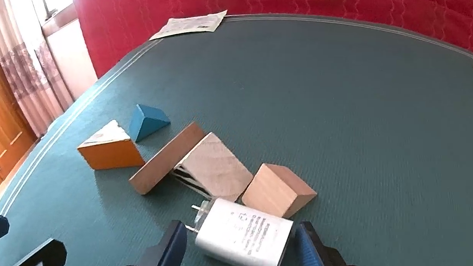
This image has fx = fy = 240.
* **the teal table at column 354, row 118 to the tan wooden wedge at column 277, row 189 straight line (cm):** 10.5
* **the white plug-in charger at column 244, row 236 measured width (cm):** 3.0
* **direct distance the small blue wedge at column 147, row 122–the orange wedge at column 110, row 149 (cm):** 4.3
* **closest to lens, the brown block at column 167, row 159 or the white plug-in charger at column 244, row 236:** white plug-in charger
